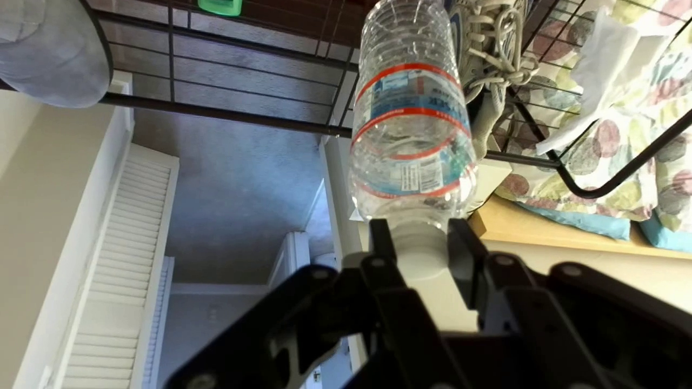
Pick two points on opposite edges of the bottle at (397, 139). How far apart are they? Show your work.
Physical size ≈ 5.9 cm
Edges: (352, 139), (470, 139)
Apparent size = 470 - 352 = 118 px
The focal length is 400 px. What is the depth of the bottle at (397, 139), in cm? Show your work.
Depth = focal length * physical size / apparent size = 400 * 5.9 / 118 = 20.0 cm
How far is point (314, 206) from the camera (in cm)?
262.4
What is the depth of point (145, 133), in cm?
188.5
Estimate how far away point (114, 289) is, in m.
1.448
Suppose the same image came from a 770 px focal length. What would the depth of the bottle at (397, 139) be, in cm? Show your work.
Depth = focal length * physical size / apparent size = 770 * 5.9 / 118 = 38.5 cm
